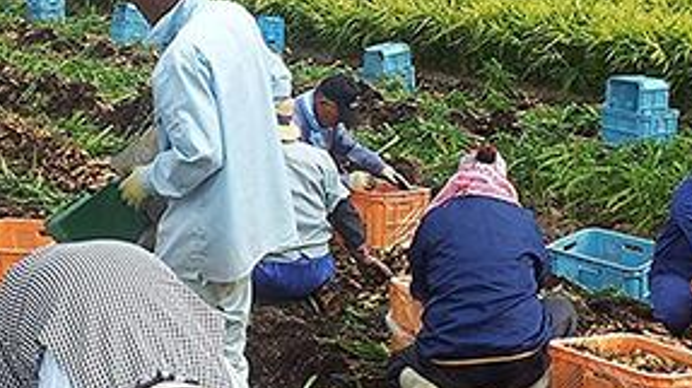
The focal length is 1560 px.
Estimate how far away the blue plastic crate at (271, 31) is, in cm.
1354.7
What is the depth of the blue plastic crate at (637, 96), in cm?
942.2
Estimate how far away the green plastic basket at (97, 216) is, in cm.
453.1
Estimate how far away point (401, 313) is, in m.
5.859
